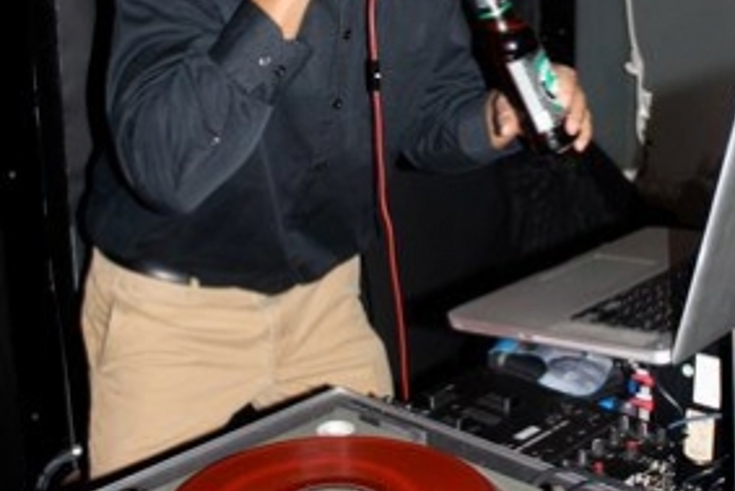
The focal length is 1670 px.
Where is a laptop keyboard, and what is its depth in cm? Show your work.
Position in the image: (645, 302)
Opposite edges: (575, 318), (692, 276)
Span in the image = √((692 − 575)² + (318 − 276)²) = 124 px
Real span ≈ 13.6 cm
Depth = focal length × real span / span in the image = 1670 × 13.6 / 124 = 183.2 cm
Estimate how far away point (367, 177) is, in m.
2.106
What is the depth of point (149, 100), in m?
1.713
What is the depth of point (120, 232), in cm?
198.3
